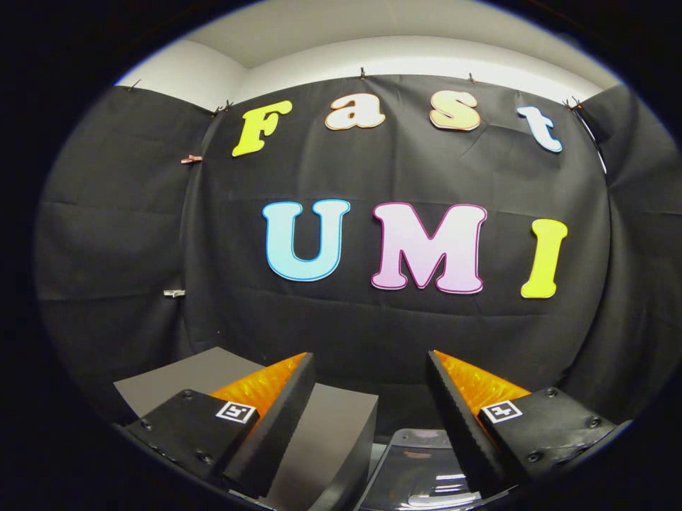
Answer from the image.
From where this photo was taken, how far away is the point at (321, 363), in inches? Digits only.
30.7
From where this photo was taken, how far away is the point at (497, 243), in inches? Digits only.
23.9
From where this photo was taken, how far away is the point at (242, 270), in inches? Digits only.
33.8
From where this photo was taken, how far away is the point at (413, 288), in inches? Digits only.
27.3
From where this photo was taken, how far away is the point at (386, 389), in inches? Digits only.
27.7
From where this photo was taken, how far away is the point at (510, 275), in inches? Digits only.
23.4
